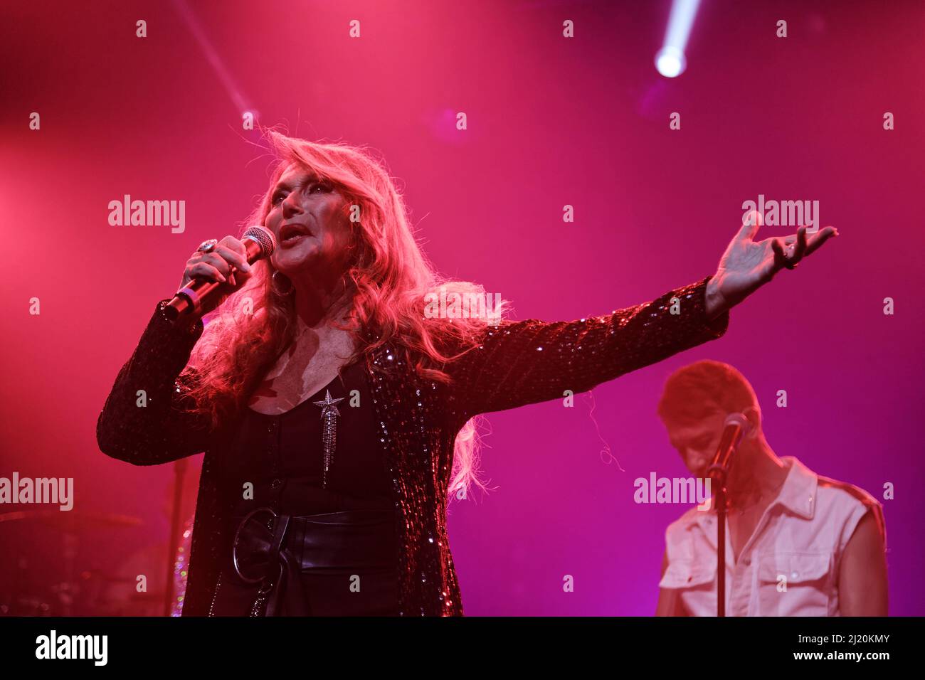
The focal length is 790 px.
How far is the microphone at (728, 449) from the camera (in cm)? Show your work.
Edge pixels: (741, 413), (712, 478)
Real size across the view ≈ 16.5 cm
Apparent size = sqrt((741 - 712)^2 + (478 - 413)^2) = 71 px
Depth = focal length * real size / apparent size = 790 * 16.5 / 71 = 183.6 cm
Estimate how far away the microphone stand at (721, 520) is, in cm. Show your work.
Edge pixels: (717, 467), (723, 616)
Real size across the view ≈ 34.1 cm
Apparent size = sqrt((723 - 717)^2 + (616 - 467)^2) = 149 px
Depth = focal length * real size / apparent size = 790 * 34.1 / 149 = 180.8 cm
